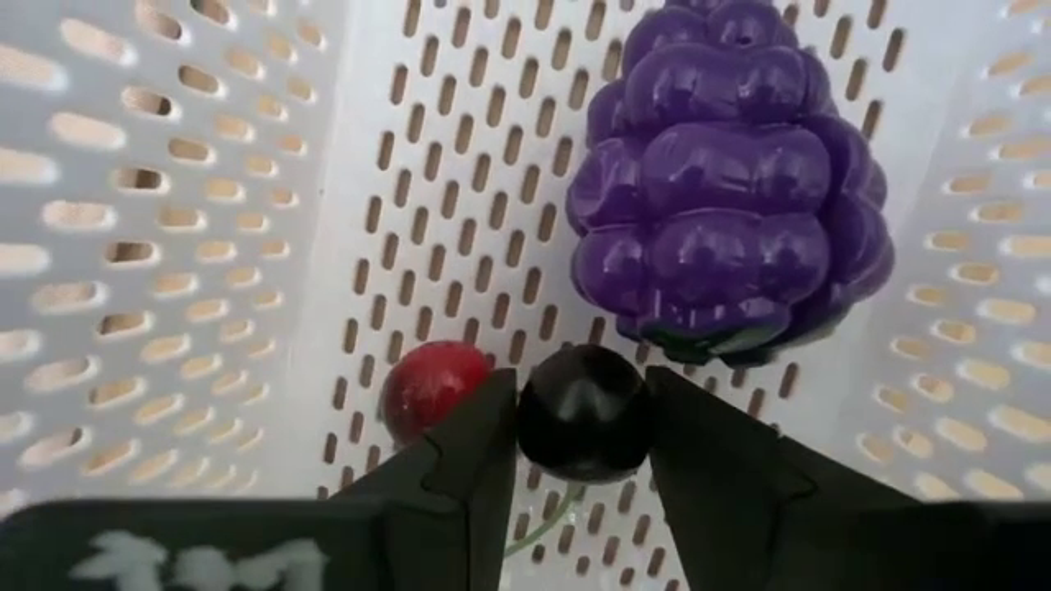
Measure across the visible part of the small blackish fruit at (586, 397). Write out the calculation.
Real span ≈ 2.5 cm
Edge pixels: (582, 481), (589, 345)
Span in the image = √((589 - 582)² + (481 - 345)²) = 136 px
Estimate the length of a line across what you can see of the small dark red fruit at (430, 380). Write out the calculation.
Real span ≈ 2.3 cm
Edge pixels: (386, 421), (470, 345)
Span in the image = √((470 - 386)² + (421 - 345)²) = 113 px
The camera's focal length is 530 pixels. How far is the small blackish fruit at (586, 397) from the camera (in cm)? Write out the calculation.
Distance from the camera = focal length × real span / span in the image = 530 × 2.5 / 136 = 9.7 cm
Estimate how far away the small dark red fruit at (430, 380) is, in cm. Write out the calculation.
Distance from the camera = focal length × real span / span in the image = 530 × 2.3 / 113 = 10.8 cm
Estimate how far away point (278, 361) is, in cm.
12.9
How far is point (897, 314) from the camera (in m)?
0.11
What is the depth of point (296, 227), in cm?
12.3
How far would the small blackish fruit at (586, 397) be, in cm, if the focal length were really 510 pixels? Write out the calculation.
Distance from the camera = focal length × real span / span in the image = 510 × 2.5 / 136 = 9.4 cm
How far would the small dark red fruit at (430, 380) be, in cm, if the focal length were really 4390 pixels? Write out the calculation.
Distance from the camera = focal length × real span / span in the image = 4390 × 2.3 / 113 = 89.4 cm
